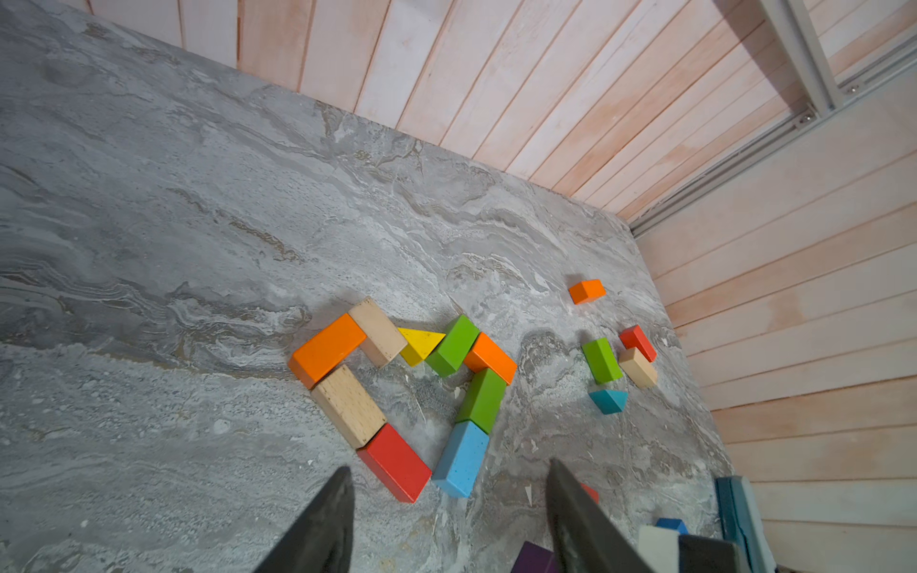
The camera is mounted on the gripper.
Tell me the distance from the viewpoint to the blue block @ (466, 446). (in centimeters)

about 30.4 centimeters

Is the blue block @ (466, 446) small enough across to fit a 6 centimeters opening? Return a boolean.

true

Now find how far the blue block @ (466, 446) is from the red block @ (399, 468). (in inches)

about 2.7 inches

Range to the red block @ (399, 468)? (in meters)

about 0.266 meters

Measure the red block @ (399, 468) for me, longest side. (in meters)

about 0.058 meters

